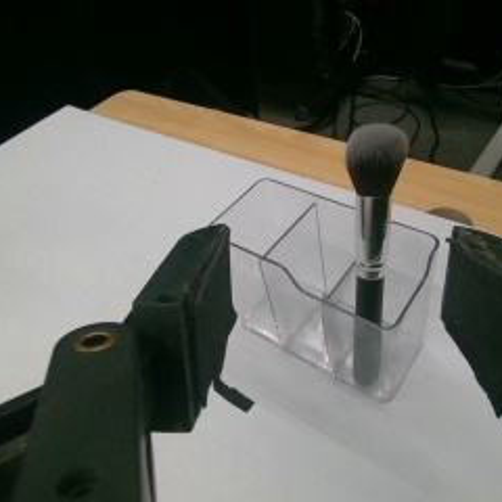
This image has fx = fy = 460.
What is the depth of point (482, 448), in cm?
26.9
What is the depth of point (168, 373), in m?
0.075
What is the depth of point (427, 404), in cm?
29.1
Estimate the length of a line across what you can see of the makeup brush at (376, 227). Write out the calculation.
Real size: about 14.7 cm
Edge pixels: (376, 124), (376, 379)
Apparent size = 379 - 124 = 255 px
